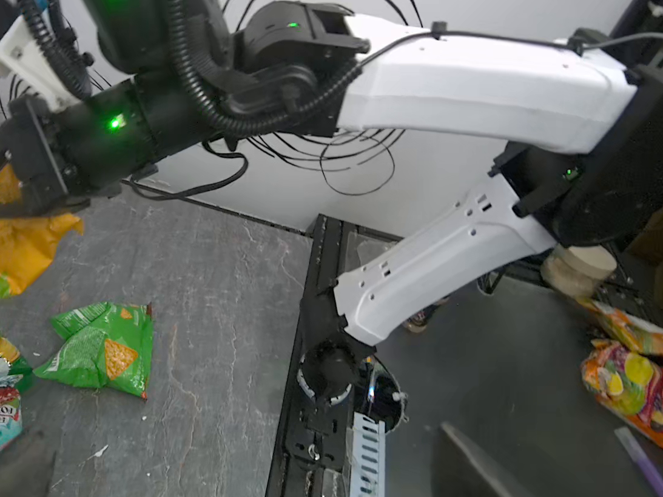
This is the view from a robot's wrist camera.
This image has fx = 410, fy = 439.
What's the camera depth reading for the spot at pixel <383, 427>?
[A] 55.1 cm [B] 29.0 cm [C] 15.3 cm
[A]
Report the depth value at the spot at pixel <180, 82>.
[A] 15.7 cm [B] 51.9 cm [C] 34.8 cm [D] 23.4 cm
[D]
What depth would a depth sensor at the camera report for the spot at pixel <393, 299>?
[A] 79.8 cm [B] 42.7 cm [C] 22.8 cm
[B]
